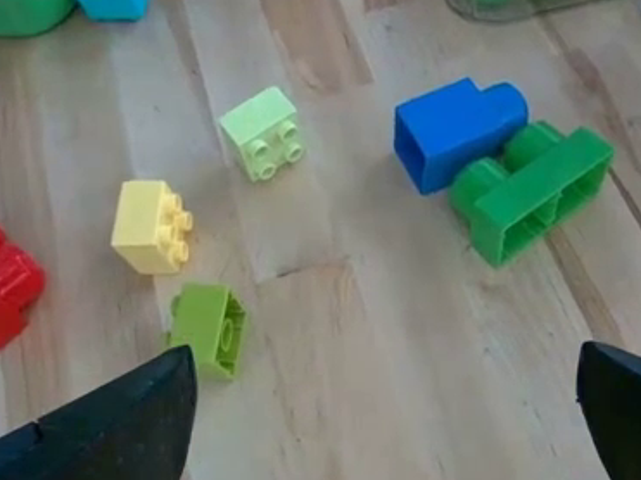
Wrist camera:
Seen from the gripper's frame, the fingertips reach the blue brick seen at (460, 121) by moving 3.8 cm right, 3.5 cm up and 16.2 cm forward.
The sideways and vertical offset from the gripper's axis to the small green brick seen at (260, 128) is 5.1 cm left and 3.1 cm up.
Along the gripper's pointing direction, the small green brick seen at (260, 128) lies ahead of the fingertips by 16.6 cm.
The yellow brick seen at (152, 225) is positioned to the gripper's left.
